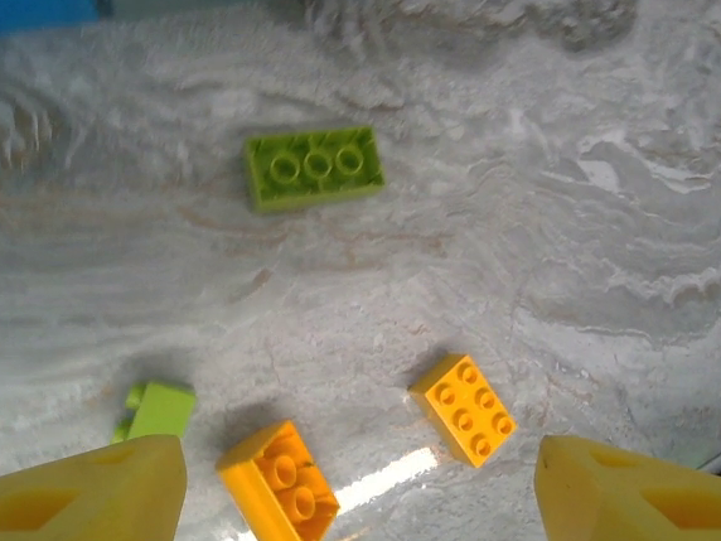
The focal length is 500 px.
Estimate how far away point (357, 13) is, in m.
0.275
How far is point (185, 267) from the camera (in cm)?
22.8
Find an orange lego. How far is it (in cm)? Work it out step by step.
Location: (454, 395)
Opposite edges: (434, 367), (493, 451)
Size in pixels = sqrt((493 - 434)^2 + (451 - 367)^2) = 103 px
Physical size: about 5.0 cm
Depth = focal length * physical size / size in pixels = 500 * 5.0 / 103 = 24.3 cm
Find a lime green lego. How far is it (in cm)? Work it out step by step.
Location: (300, 169)
Opposite edges: (250, 176), (379, 160)
Size in pixels = sqrt((379 - 250)^2 + (176 - 160)^2) = 130 px
Physical size: about 6.3 cm
Depth = focal length * physical size / size in pixels = 500 * 6.3 / 130 = 24.2 cm
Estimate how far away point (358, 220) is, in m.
0.260
